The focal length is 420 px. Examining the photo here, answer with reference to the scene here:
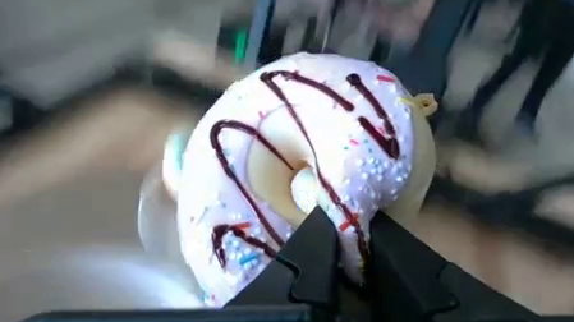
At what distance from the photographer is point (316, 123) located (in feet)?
0.35

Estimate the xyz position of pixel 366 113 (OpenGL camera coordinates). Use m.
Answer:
(0.020, 0.012, -0.105)

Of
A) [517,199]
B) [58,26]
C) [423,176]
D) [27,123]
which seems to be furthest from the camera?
[58,26]

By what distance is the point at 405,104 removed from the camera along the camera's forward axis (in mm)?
110

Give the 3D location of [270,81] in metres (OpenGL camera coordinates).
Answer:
(-0.004, 0.023, -0.118)

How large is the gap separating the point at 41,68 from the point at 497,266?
2426 mm

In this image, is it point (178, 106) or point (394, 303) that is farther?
point (178, 106)

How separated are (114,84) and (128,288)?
13.39 inches

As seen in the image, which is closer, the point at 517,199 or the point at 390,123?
the point at 390,123

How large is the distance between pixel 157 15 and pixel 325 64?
3.42 meters

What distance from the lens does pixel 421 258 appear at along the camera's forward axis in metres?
0.07

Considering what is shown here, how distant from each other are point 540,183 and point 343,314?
52.2 cm

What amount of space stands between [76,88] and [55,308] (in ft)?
1.00

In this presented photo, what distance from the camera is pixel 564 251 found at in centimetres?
52.9

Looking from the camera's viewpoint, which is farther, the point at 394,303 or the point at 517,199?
the point at 517,199

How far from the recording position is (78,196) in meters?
0.40

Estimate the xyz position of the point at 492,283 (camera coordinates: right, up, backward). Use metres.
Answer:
(0.233, -0.138, -0.450)

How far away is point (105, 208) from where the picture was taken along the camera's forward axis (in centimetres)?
39.7

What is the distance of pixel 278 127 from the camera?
11.3 centimetres

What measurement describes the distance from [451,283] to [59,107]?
20.10 inches

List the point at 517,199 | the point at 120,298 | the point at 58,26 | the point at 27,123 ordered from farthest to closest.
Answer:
the point at 58,26 → the point at 517,199 → the point at 27,123 → the point at 120,298

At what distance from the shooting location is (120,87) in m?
0.57

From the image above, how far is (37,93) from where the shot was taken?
46.7 centimetres
